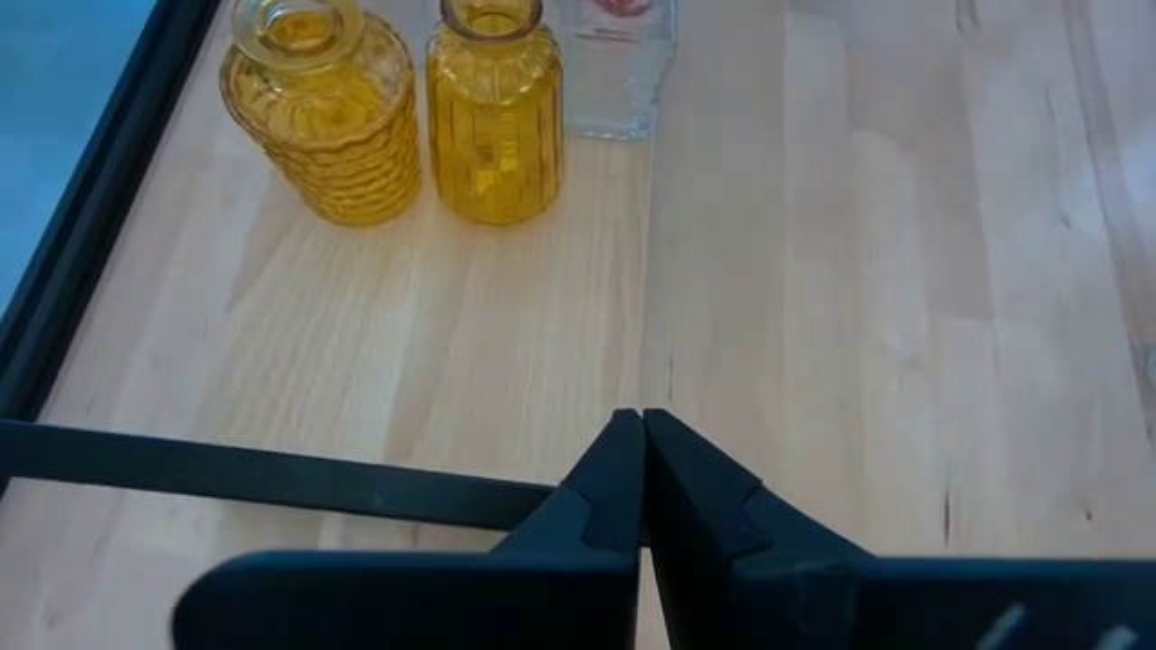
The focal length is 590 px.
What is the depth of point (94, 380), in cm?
28.7
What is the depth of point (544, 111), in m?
0.234
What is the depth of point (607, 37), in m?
0.257
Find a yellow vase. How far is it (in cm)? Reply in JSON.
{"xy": [318, 64], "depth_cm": 20.2}
